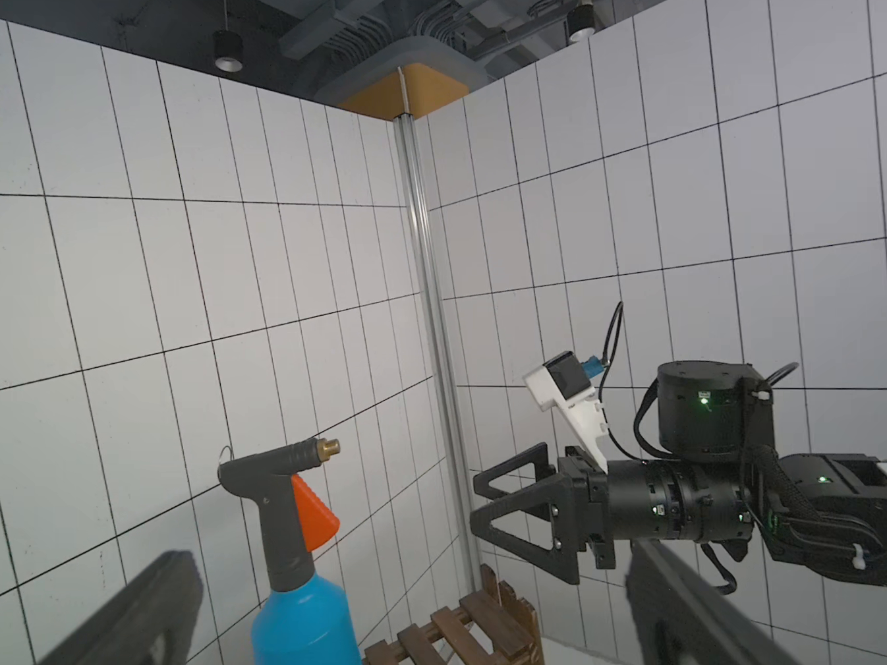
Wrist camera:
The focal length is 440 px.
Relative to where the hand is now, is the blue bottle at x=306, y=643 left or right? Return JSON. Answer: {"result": "left"}
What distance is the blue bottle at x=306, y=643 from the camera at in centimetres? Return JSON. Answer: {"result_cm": 37.2}
